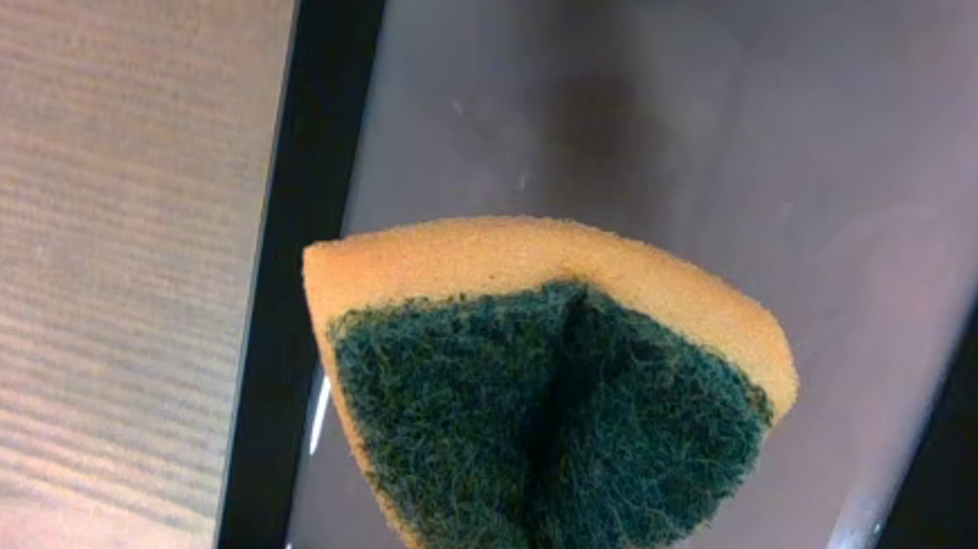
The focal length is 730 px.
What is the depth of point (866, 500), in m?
0.213
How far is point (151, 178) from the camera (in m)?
0.203
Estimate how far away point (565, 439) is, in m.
0.082
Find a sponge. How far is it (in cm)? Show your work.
Position in the image: (565, 383)
Opposite edges: (360, 463), (754, 459)
Apparent size = √((754 - 360)² + (463 - 459)²) = 394 px
True size ≈ 4.4 cm
Distance = focal length · true size / apparent size = 730 · 4.4 / 394 = 8.2 cm
